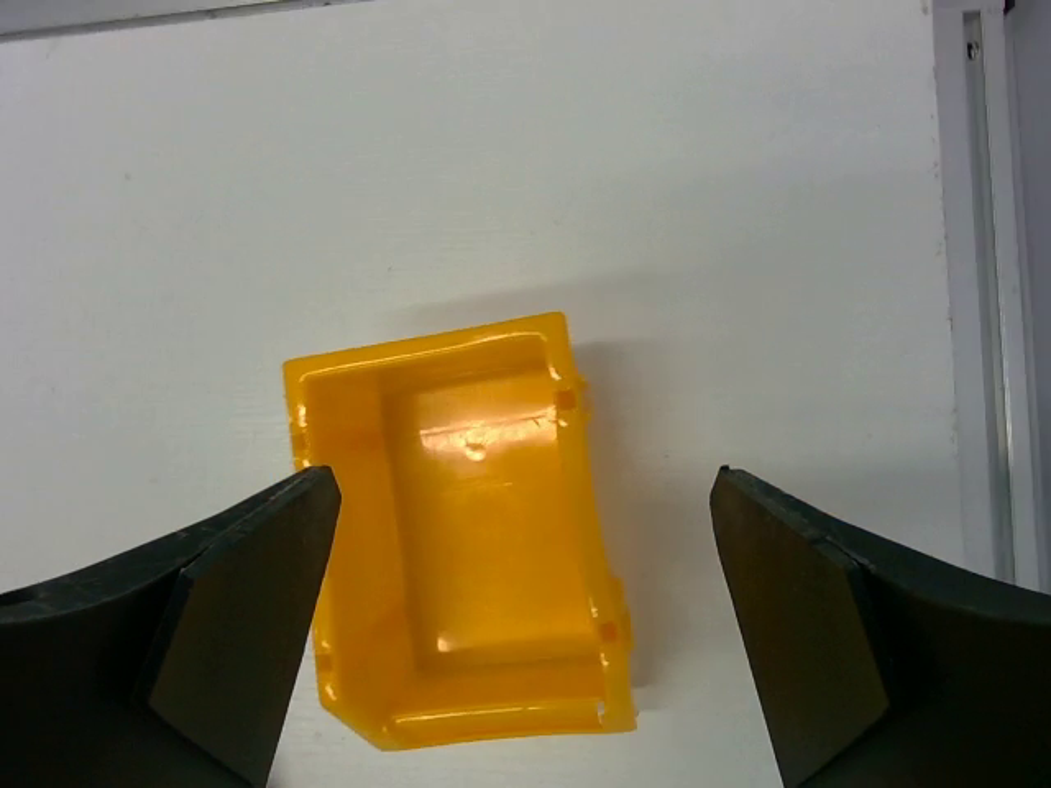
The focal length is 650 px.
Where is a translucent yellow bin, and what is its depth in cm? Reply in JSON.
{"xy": [472, 623], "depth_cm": 31.8}
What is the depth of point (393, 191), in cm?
34.2
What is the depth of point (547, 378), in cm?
32.0
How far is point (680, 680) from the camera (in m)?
0.30
